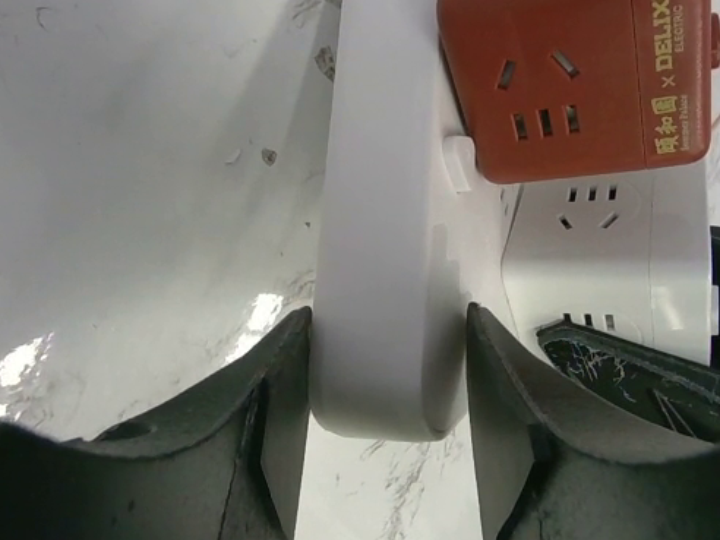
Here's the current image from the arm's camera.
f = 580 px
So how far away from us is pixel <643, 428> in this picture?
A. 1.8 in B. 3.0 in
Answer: B
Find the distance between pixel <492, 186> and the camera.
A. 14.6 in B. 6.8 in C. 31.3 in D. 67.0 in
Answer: B
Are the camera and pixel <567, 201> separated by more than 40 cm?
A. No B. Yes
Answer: A
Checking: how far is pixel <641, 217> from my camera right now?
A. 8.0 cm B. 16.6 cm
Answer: B
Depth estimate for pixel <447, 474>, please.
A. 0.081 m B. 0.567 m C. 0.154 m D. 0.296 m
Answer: D
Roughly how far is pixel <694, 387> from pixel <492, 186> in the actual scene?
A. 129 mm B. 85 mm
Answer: B
